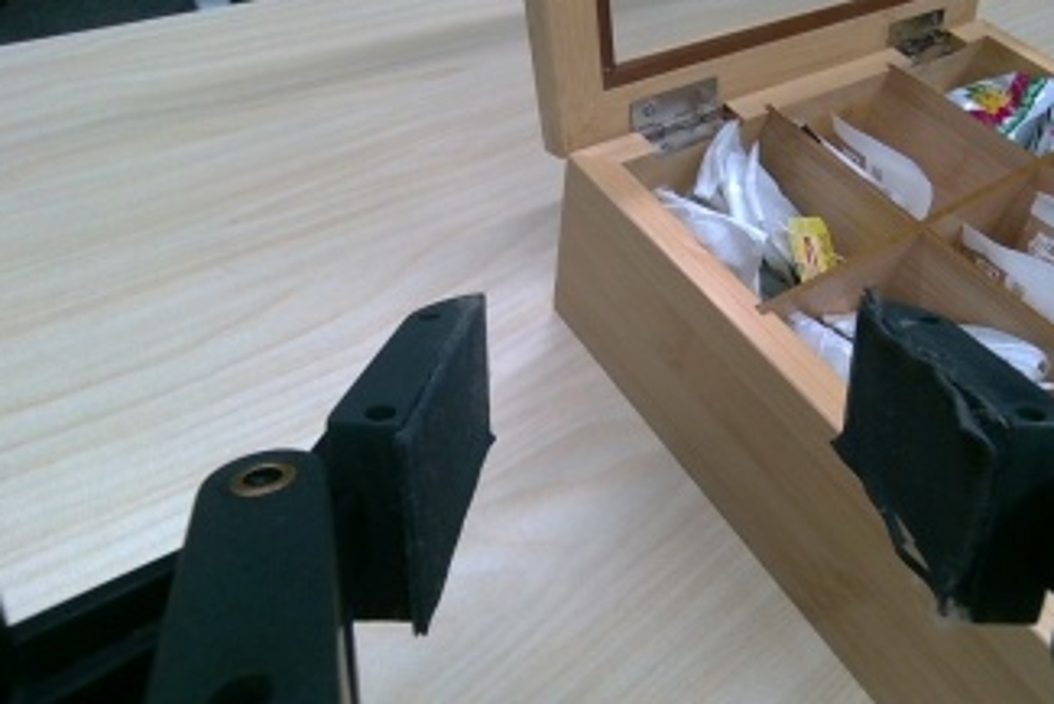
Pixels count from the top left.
the hinge near 676,118 aperture needed = 0.02 metres
the wooden tea box depth estimate = 0.24 metres
